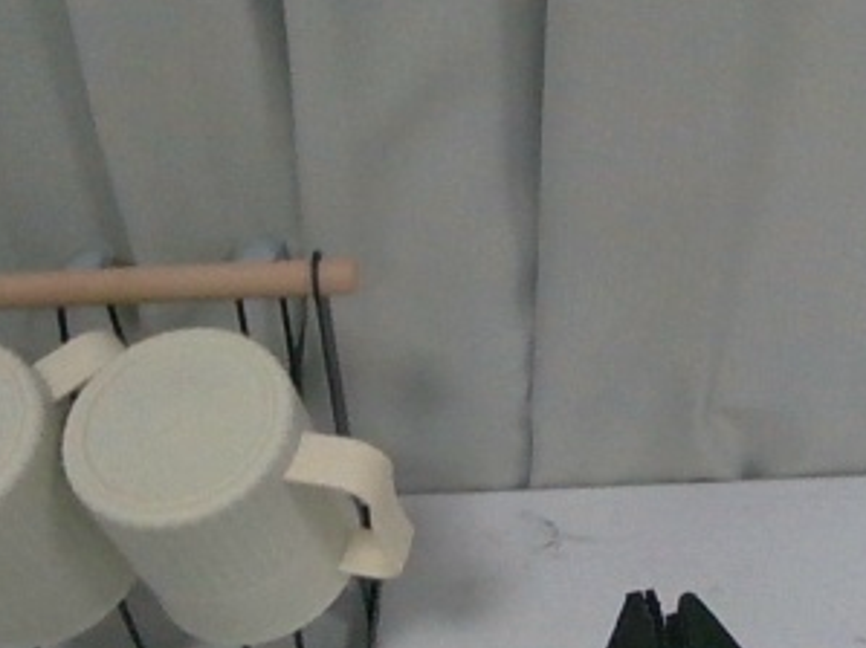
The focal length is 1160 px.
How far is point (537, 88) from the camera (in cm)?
44.4
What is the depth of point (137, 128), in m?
0.436
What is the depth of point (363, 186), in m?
0.452
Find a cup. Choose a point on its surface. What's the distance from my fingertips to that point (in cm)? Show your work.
Where the fingertips would meet: at (613, 617), depth ≈ 10.0 cm
Cup: at (247, 516), depth ≈ 35.8 cm
Forward = object depth − fingertip depth = 35.8 − 10.0 = 25.8 cm
Right of the fingertips ≈ -9.3 cm
Down from the fingertips ≈ 2.7 cm
Distance = √(forward² + right² + down²) = √(25.8² + (-9.3)² + 2.7²) = 27.6 cm
